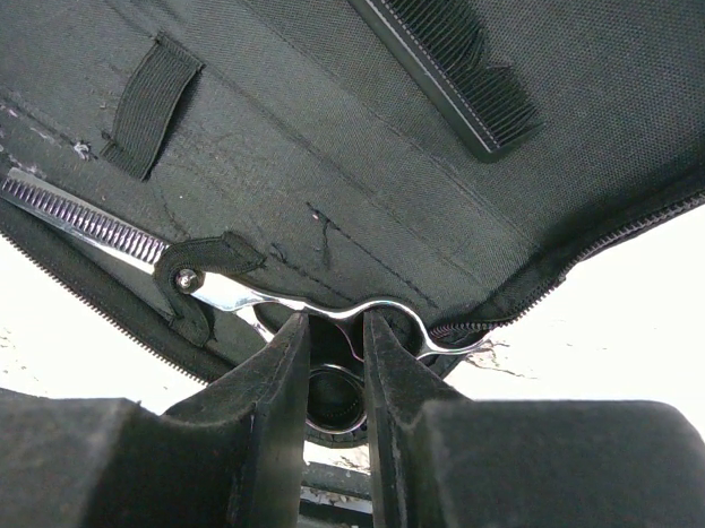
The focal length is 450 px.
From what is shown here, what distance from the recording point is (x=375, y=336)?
11.5 centimetres

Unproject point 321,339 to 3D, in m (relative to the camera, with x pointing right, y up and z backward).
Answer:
(-0.010, -0.026, -0.153)

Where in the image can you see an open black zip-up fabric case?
(328,159)

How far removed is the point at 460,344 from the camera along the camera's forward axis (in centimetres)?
14.7

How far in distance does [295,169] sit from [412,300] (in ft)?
0.19

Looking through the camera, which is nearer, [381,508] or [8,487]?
[8,487]

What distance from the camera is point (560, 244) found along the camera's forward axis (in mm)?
134

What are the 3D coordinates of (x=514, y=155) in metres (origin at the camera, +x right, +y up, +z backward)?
(0.047, 0.031, -0.128)

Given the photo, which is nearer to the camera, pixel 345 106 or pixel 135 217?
pixel 345 106

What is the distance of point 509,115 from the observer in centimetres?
12.4

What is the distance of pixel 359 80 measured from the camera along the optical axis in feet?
0.42

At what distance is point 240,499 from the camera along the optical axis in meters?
0.06

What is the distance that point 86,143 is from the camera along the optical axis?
0.482 feet

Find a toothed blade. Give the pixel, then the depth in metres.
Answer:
(85, 218), 0.150 metres

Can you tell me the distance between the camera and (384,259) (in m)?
0.14

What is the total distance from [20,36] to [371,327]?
143 mm

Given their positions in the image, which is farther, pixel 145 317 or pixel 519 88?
pixel 145 317

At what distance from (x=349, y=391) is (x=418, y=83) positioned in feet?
0.34

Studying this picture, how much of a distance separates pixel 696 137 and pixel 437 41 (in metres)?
0.08

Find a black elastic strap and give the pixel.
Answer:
[209,259]
